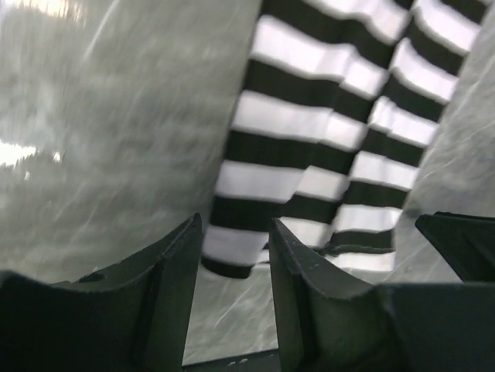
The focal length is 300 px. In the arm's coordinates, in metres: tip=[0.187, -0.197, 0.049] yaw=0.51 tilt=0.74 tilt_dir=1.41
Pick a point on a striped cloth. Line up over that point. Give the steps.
Striped cloth: at (351, 80)
Where the gripper would land: (204, 198)
Error right in the picture: about 0.106 m
Error up in the picture: about 0.069 m
Picture right, in the arm's axes = (cos(yaw), sin(yaw)) = (cos(0.51), sin(0.51)) = (0.873, 0.488)
Picture up, in the arm's axes = (-sin(yaw), cos(yaw)) = (-0.488, 0.873)
Move = error right * picture right + error up * picture up = 0.106 * (0.873, 0.488) + 0.069 * (-0.488, 0.873) = (0.059, 0.112) m
Goal = tip + move = (0.187, -0.197) + (0.059, 0.112) = (0.246, -0.085) m
Distance to move = sqrt(0.059^2 + 0.112^2) = 0.127 m
Already lined up (within 0.02 m)? 0.127 >= 0.02, so no
